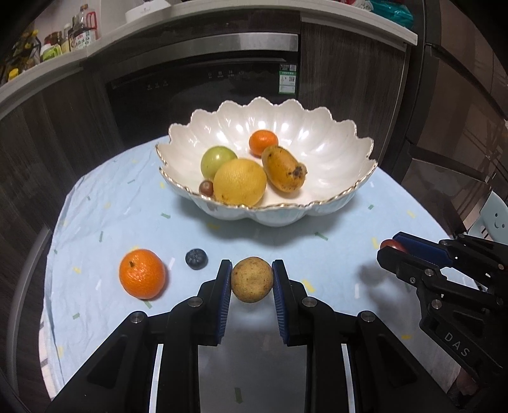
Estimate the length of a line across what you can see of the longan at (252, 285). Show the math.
True span ≈ 2.7 cm
Opposite edges: (252, 256), (252, 303)
Span in pixels = 303 - 256 = 47 px
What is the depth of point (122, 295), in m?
0.154
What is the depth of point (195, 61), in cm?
37.4
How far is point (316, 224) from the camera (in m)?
0.211
